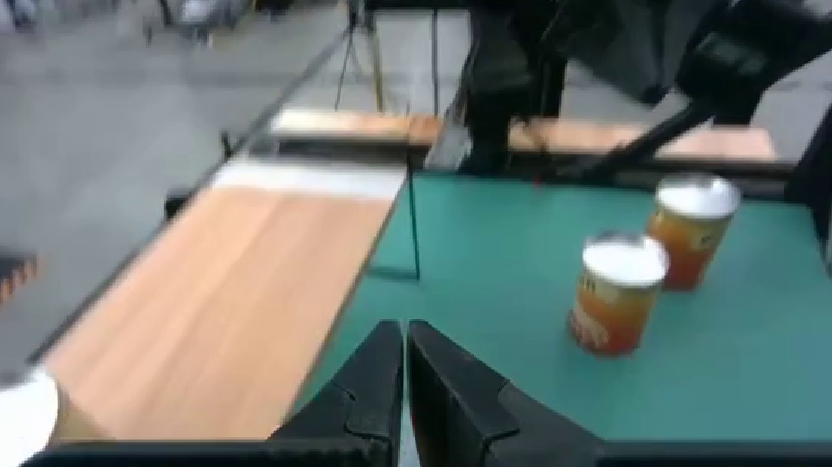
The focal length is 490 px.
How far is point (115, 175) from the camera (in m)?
2.536
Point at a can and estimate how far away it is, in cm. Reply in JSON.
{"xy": [625, 257], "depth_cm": 40.6}
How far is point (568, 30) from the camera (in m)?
0.252
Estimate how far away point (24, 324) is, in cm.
178.9
